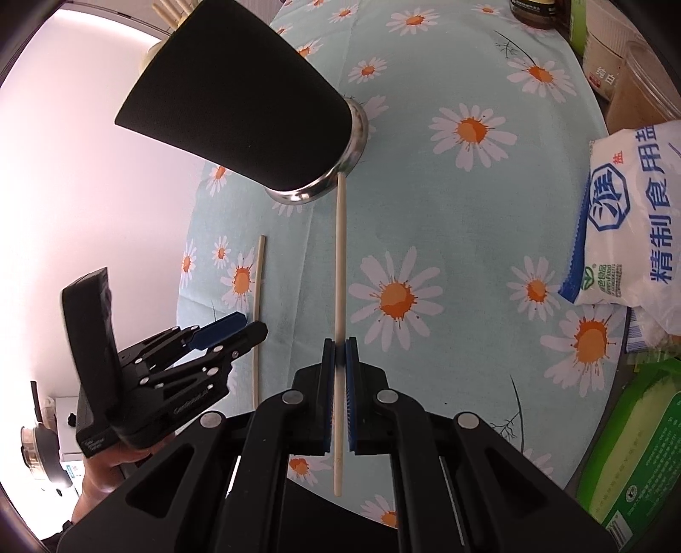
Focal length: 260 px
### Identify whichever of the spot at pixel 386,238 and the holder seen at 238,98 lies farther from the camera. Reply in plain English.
The spot at pixel 386,238, I'd say.

